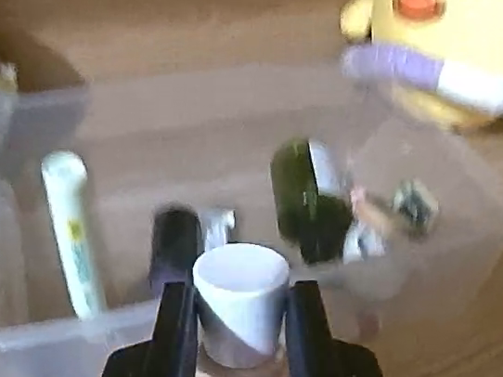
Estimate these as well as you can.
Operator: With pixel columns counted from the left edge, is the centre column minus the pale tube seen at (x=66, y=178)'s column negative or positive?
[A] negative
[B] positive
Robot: [B]
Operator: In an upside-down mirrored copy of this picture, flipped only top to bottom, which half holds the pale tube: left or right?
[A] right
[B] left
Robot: [B]
